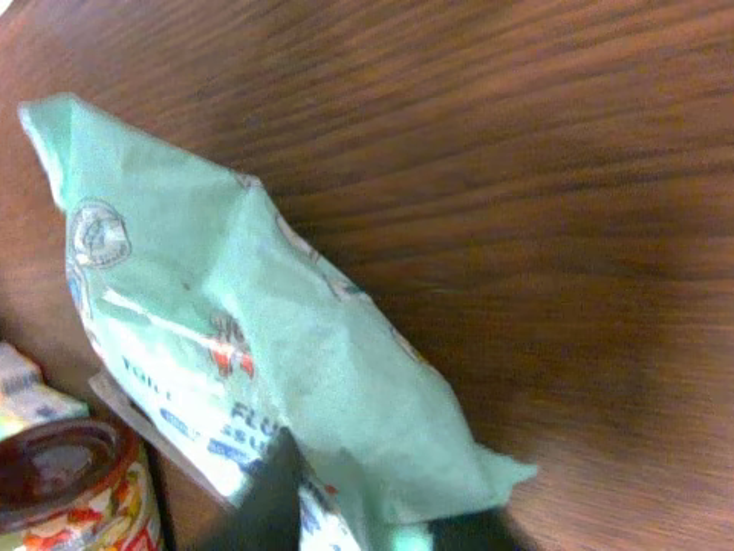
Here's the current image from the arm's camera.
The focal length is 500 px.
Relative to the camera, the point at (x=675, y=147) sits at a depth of 7.1cm.
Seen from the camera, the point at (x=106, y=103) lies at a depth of 15.6cm.
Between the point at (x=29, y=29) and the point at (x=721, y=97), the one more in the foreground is the point at (x=721, y=97).
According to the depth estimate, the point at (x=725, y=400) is 7.5cm from the camera.
